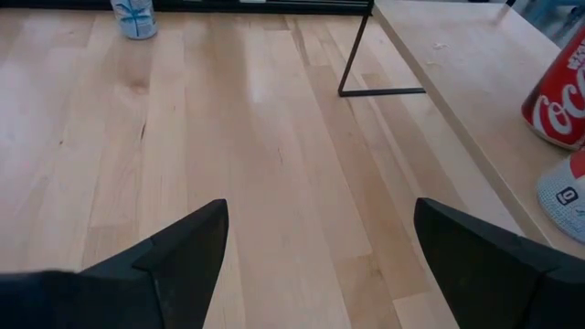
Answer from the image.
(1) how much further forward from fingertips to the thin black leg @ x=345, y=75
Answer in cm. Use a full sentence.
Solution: The gripper's remaining advance to be level with the thin black leg @ x=345, y=75 is 35.5 centimeters.
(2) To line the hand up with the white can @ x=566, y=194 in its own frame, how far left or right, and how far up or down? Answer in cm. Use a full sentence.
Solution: To line the gripper up with the white can @ x=566, y=194 in its own frame, it should move 15.4 centimeters right and 2.3 centimeters down.
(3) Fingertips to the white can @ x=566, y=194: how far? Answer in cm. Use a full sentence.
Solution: From the fingertips, the distance to the white can @ x=566, y=194 comes to 16.7 centimeters.
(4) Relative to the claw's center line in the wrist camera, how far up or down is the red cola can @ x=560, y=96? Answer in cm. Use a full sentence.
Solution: To bring the jaws onto the red cola can @ x=560, y=96 vertically in the wrist view, the gripper should travel 2.6 centimeters up.
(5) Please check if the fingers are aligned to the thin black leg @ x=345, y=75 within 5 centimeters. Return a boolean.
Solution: false
